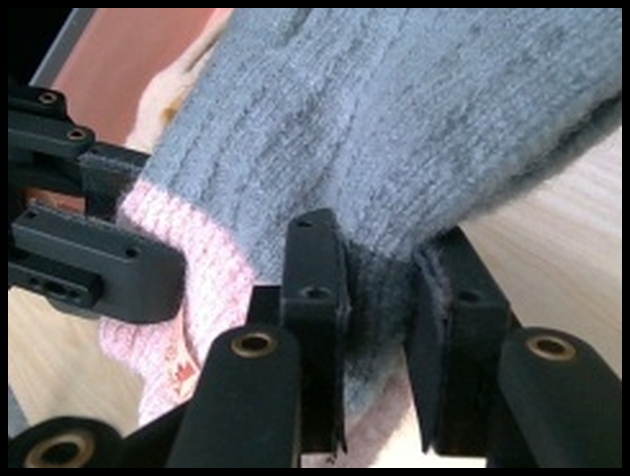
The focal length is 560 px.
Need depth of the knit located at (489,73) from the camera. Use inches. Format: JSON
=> {"result_in": 3.4}
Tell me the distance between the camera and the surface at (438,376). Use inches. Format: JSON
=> {"result_in": 3.0}
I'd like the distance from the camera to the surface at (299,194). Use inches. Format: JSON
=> {"result_in": 4.4}
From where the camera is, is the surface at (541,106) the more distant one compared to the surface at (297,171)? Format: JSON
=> {"result": false}
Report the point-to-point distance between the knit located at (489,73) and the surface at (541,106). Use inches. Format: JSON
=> {"result_in": 0.4}
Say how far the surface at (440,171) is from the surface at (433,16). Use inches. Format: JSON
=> {"result_in": 1.2}
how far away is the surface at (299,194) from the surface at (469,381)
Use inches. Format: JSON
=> {"result_in": 2.0}
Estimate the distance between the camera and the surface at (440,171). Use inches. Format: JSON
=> {"result_in": 3.4}
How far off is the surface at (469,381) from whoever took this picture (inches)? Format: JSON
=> {"result_in": 3.0}
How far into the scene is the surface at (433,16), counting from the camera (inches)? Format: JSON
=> {"result_in": 3.8}
